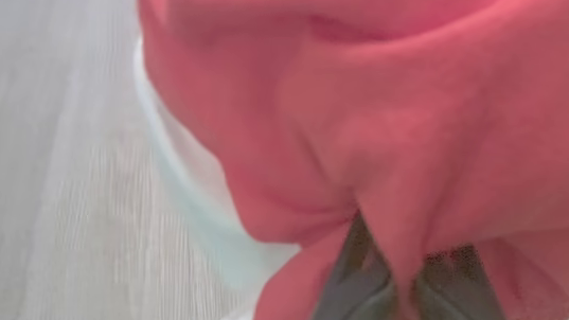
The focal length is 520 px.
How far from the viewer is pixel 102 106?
853mm

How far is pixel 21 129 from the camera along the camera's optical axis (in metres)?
0.856

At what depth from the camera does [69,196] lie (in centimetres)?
74.4

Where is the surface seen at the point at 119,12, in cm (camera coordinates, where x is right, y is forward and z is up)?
(-29.1, 103.2, 27.0)

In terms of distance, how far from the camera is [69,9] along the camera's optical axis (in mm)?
1066

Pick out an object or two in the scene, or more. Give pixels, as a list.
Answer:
- red garment [460,39]

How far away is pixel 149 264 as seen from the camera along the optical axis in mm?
645

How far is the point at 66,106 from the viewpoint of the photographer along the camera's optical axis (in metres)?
0.873

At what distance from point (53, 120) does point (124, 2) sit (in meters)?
0.304

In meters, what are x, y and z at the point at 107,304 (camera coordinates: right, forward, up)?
(-0.184, 0.625, -0.154)

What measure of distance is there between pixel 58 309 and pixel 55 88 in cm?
40.1

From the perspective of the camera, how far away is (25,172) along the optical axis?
2.598 feet

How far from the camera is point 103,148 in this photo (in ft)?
2.597
